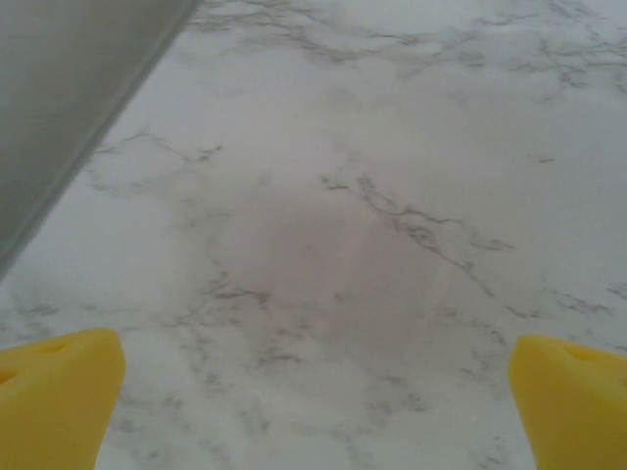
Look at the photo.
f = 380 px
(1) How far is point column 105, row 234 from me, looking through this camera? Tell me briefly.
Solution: 0.212 metres or so.
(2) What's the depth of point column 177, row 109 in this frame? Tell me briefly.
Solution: Estimated at 0.237 metres.
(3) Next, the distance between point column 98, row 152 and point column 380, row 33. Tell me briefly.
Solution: It's about 0.189 metres.
